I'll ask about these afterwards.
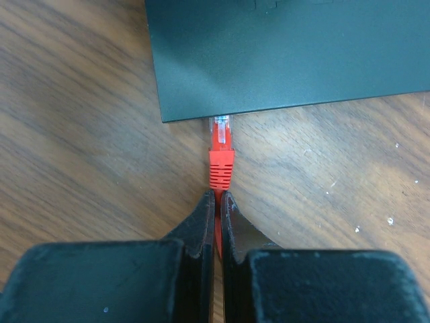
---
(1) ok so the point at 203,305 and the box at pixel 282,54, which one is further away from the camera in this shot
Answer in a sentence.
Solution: Between the box at pixel 282,54 and the point at 203,305, the one that lies farther from the camera is the box at pixel 282,54.
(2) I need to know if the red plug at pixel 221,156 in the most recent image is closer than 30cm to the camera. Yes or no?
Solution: Yes.
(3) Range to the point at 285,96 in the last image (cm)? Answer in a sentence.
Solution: From the lens, the point at 285,96 in the last image is about 12.3cm away.
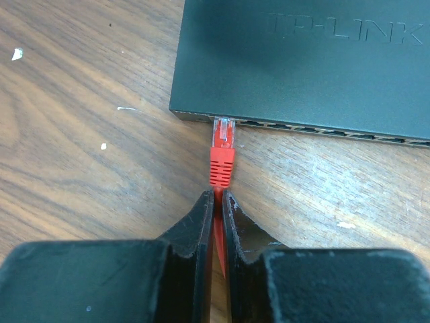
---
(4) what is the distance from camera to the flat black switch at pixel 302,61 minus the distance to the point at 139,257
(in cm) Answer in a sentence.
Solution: The difference in camera distance, the flat black switch at pixel 302,61 minus the point at 139,257, is 9.3cm.
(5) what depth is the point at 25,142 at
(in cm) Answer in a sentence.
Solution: Relative to the camera, the point at 25,142 sits at a depth of 16.9cm.
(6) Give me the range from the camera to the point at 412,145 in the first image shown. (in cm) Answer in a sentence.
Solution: From the lens, the point at 412,145 in the first image shown is about 15.8cm away.
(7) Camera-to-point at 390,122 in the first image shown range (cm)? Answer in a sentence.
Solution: The camera sees the point at 390,122 in the first image shown at a depth of 15.4cm.
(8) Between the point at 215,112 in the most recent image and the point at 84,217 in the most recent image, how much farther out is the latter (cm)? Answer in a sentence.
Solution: The additional distance from the camera to the point at 84,217 in the most recent image, beyond the point at 215,112 in the most recent image, is 2.9cm.
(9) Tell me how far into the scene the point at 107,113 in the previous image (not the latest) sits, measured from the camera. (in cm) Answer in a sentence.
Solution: The distance between the lens and the point at 107,113 in the previous image (not the latest) is 14.2cm.
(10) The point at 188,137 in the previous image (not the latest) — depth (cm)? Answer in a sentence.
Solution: Seen from the camera, the point at 188,137 in the previous image (not the latest) lies at a depth of 14.7cm.
